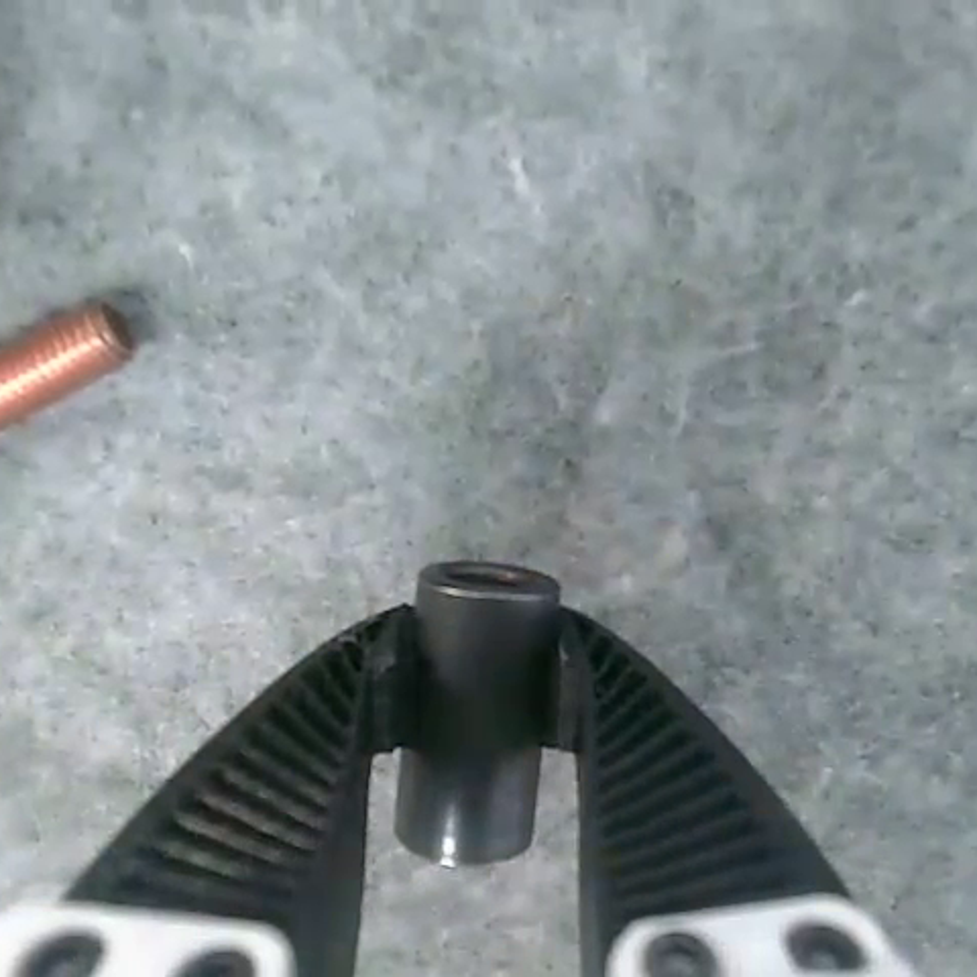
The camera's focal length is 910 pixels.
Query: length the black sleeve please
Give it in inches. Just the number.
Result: 1.5
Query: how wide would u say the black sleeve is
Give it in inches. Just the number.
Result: 0.7
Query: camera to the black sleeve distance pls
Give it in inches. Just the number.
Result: 4.6
